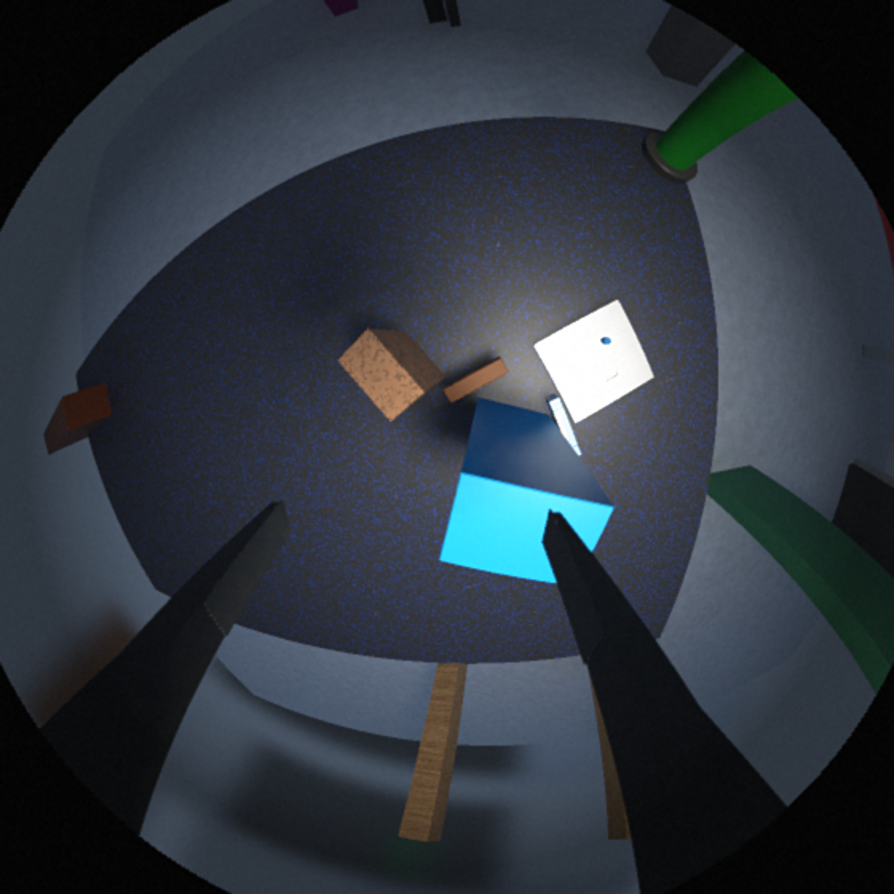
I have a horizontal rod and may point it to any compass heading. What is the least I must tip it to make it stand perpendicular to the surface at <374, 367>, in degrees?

90

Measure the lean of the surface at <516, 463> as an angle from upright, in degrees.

0

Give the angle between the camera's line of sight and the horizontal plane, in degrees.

69

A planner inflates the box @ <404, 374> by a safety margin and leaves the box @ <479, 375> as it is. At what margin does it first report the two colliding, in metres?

0.01

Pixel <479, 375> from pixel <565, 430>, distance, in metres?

0.12

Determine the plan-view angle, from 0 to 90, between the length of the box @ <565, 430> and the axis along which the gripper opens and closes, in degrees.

61

